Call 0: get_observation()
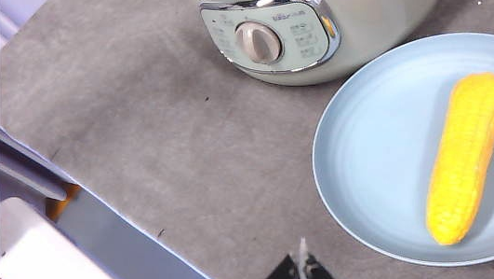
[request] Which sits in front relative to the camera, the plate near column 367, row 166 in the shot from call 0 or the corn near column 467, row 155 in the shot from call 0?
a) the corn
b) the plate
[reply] a) the corn
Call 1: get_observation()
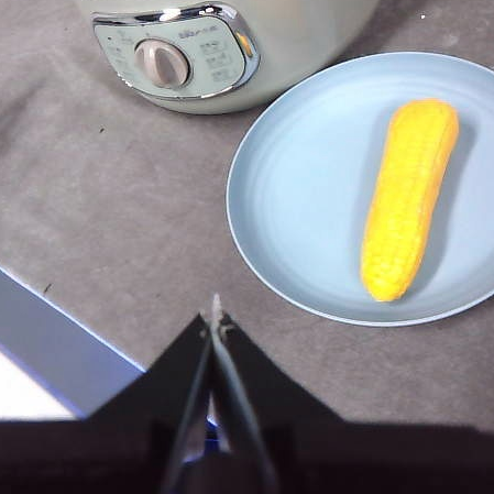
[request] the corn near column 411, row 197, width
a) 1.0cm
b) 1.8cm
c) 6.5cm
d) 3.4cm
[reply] d) 3.4cm
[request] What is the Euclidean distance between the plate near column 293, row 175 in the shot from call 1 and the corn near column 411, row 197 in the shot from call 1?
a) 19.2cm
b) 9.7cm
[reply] b) 9.7cm
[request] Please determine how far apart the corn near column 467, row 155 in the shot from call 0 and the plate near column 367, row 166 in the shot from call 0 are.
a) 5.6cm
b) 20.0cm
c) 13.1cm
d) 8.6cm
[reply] d) 8.6cm
